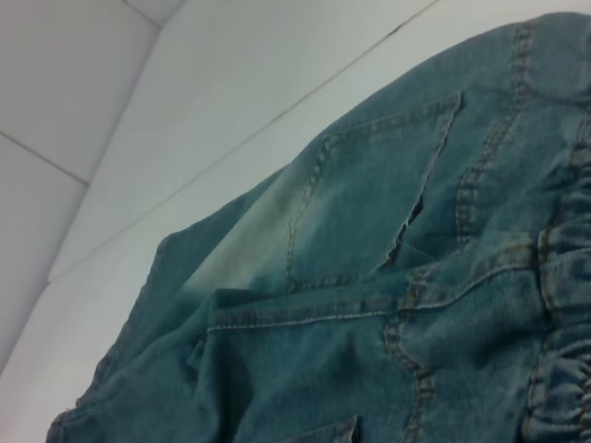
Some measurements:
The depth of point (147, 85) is 116.9cm.
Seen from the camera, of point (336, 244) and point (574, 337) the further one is point (336, 244).
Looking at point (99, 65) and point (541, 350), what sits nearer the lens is point (541, 350).
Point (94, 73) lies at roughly 118.5cm from the camera.
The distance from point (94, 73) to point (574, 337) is 108.3cm.
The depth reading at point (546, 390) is 24.2cm.
